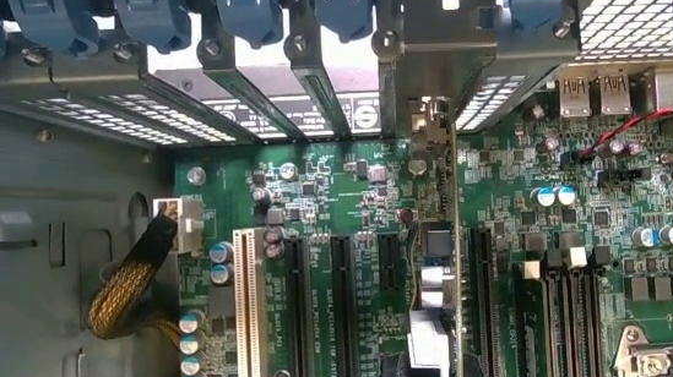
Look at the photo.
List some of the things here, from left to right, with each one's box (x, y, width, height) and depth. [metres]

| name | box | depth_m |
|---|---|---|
| black expansion slot | [376, 233, 25, 58] | 0.211 |
| silver capacitor | [631, 226, 24, 22] | 0.213 |

